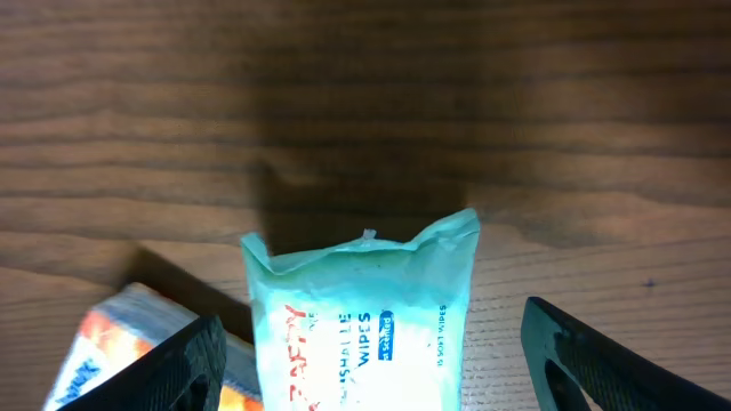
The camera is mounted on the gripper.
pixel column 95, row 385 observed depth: 12.5 cm
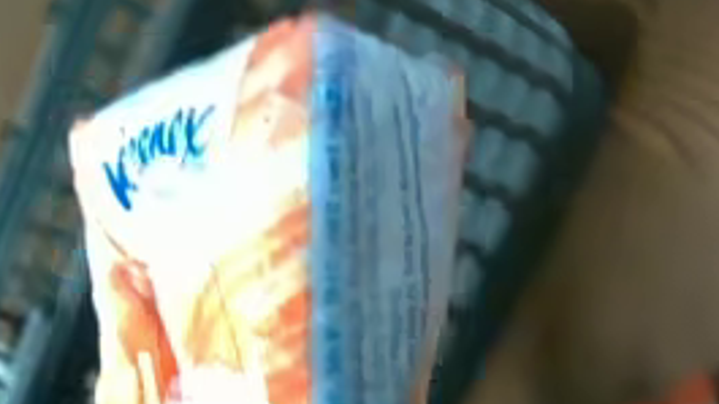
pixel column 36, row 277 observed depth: 66.3 cm
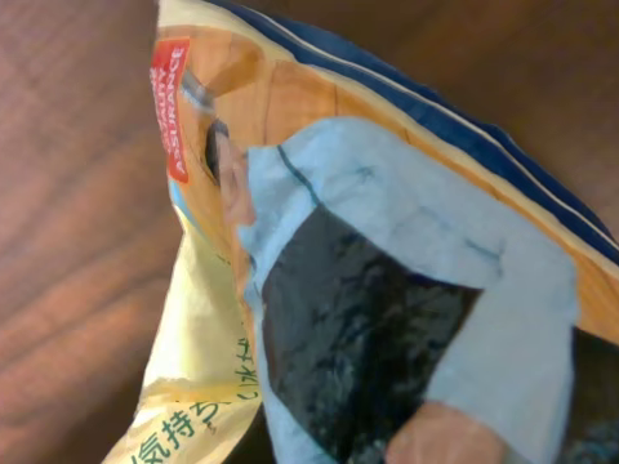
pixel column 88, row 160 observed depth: 13.5 cm
